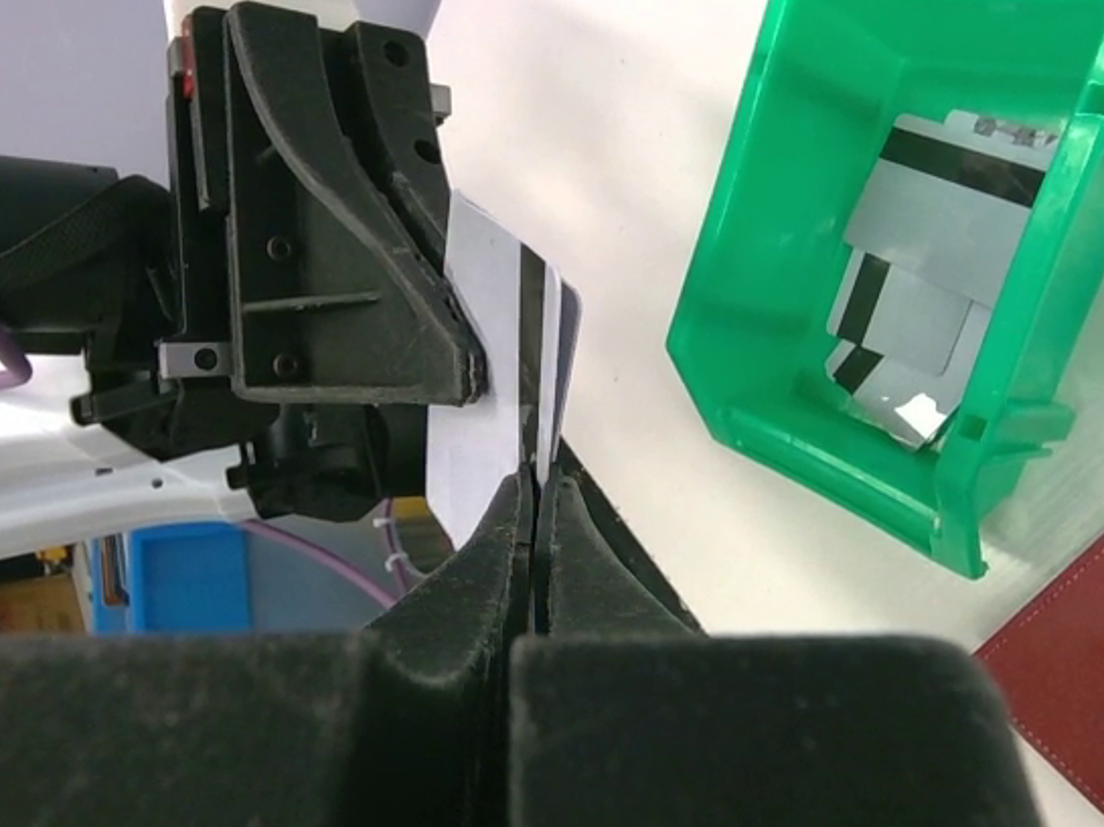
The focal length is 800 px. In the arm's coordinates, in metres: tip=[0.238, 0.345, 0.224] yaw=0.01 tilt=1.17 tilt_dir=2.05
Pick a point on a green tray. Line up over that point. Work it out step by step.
Green tray: at (1042, 43)
Spot straight below the gripper: (978, 473)
Error right in the image ≈ 0.044 m
Error up in the image ≈ 0.130 m
Image right, in the arm's axes = (cos(yaw), sin(yaw)) = (cos(0.01), sin(0.01)) = (1.000, 0.010)
Image up, in the arm's axes = (-sin(yaw), cos(yaw)) = (-0.010, 1.000)
Move = error right · image right + error up · image up = 0.044 · (1.000, 0.010) + 0.130 · (-0.010, 1.000) = (0.043, 0.130) m
Target = tip + move = (0.238, 0.345) + (0.043, 0.130) = (0.281, 0.475) m
Length of the move = √(0.043² + 0.130²) = 0.137 m
Already lined up (within 0.02 m)? 0.137 ≥ 0.02, so no
